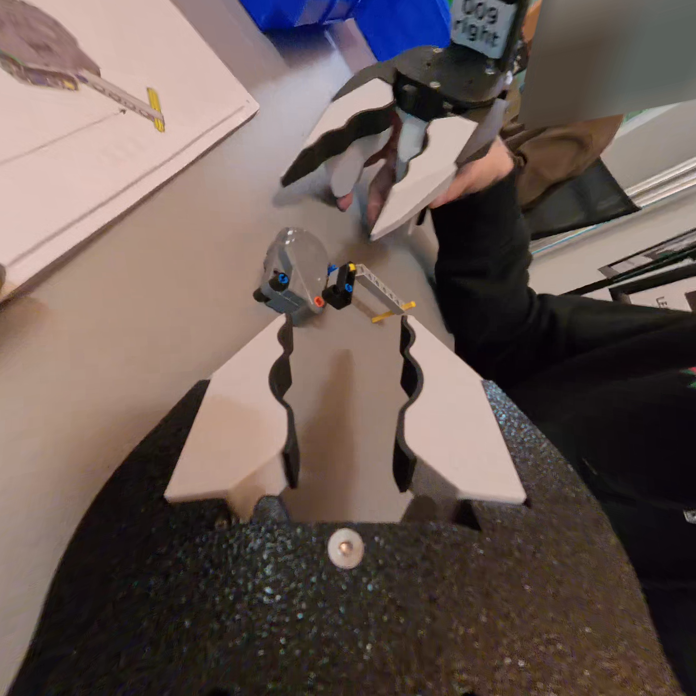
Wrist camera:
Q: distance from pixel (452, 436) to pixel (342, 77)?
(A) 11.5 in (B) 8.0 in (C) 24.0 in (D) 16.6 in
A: (D) 16.6 in
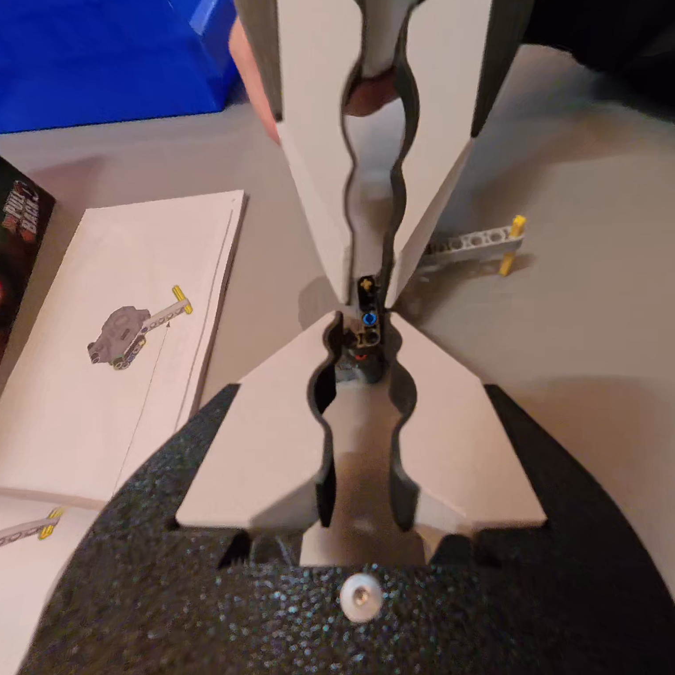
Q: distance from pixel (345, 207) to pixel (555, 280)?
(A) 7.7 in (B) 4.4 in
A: (B) 4.4 in
